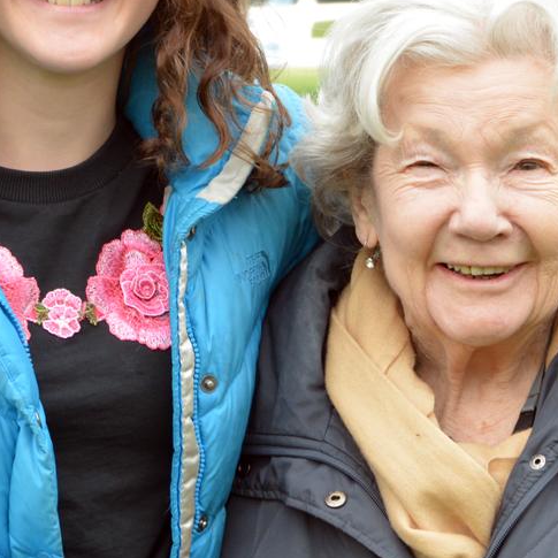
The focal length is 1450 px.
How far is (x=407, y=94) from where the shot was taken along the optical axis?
8.10ft

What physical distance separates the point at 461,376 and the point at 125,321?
0.62 metres

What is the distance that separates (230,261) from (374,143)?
1.08 feet

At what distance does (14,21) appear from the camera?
233cm

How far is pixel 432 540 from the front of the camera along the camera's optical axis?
230 cm

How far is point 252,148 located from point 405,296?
1.24 ft

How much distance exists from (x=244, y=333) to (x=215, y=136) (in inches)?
13.8

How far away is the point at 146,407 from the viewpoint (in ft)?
7.73

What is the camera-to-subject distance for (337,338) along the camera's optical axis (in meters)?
2.56

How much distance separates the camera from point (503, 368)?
256 cm

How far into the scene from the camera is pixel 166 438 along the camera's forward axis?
2.39 meters

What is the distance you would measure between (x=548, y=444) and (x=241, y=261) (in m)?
0.61

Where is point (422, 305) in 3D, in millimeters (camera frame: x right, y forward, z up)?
(246, 2504, -45)

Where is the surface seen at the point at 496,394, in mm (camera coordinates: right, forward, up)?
(379, 2560, -201)

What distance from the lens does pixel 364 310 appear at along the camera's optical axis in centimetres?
259

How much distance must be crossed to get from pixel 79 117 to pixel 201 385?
50 centimetres

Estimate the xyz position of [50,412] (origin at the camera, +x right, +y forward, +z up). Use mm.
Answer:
(-362, 2291, -211)

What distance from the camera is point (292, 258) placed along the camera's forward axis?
2753 mm
